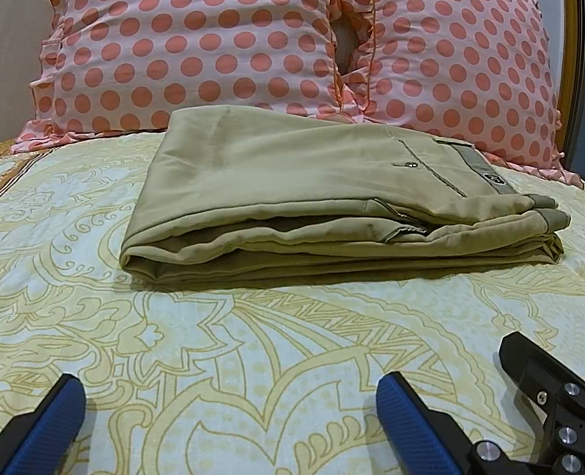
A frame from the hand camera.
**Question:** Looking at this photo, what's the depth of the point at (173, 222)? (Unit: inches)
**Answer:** Somewhere near 6.0 in.

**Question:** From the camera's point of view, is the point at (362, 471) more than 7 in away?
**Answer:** no

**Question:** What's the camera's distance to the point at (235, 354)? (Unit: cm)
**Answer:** That's 12.9 cm.

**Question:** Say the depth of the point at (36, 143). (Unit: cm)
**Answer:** The point at (36, 143) sits about 39.0 cm away.

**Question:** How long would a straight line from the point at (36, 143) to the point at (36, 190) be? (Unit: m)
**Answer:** roughly 0.211 m

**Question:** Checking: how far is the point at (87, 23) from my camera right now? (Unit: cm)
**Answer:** Depth: 36.4 cm.

